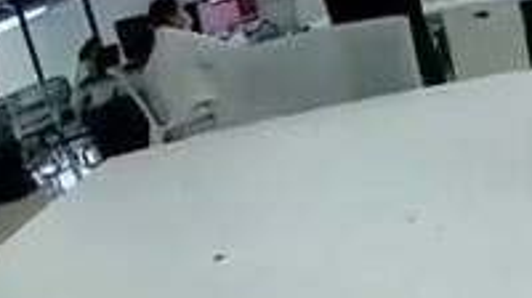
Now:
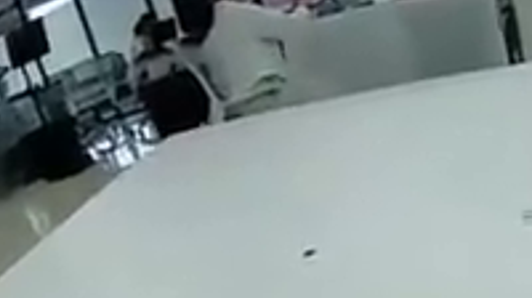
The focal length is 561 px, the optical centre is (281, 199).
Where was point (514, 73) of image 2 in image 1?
[436, 92]
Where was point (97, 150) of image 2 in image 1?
[41, 174]
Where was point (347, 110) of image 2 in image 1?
[274, 130]
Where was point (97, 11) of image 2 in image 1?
[43, 36]
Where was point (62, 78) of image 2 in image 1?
[8, 102]
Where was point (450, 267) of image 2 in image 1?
[349, 261]
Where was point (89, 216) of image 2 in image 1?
[35, 230]
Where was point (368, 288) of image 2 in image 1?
[277, 281]
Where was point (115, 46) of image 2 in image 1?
[60, 71]
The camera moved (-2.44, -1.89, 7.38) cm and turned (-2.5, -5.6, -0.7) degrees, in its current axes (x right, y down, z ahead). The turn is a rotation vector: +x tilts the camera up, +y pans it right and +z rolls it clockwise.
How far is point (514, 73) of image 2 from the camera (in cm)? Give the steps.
Same point in image 1: (436, 92)
Lens distortion: too large to triangulate
Depth ≈ 91.1 cm
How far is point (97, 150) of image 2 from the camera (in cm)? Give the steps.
Same point in image 1: (41, 174)
Lens distortion: too large to triangulate
Depth ≈ 448.3 cm
